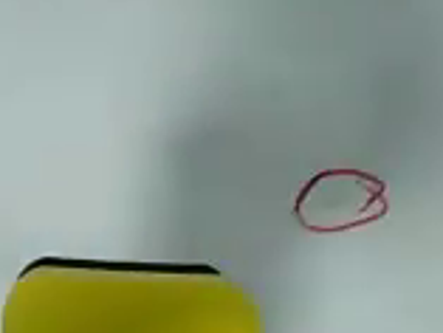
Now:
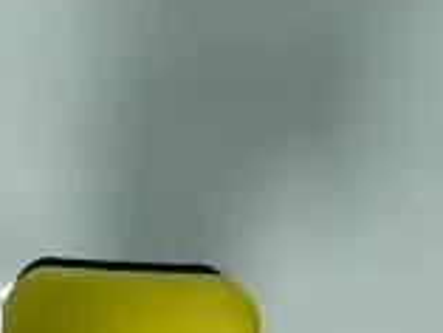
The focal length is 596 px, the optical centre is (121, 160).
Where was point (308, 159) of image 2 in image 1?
out of view
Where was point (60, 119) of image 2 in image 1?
out of view
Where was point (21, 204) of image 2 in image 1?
out of view
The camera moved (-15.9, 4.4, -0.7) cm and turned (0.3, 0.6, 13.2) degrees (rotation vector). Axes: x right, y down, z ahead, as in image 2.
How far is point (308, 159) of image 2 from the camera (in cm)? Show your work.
In image 1: out of view, so can't triangulate
Depth ≈ 22.4 cm
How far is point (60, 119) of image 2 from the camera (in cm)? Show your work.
In image 1: out of view, so can't triangulate
Depth ≈ 22.1 cm
